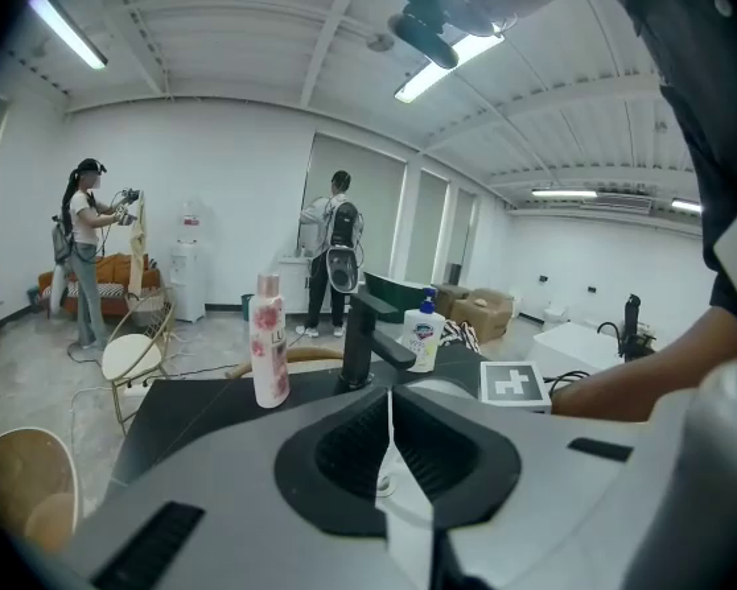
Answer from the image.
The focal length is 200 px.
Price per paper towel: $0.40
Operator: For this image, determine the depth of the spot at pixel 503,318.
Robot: 2.53 meters
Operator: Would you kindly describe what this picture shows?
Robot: A wide-angle view from a gripper shows two bottles on a dark surface in a bright white room, with two people wearing backpacks standing in the background.
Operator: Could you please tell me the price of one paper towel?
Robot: One paper towel costs $0.40.
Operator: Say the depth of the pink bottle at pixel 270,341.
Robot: 0.26 meters
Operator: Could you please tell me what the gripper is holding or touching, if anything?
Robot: Unclear; possibly a thin white object
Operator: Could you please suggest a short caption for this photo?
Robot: Gripper view of bottles and two people
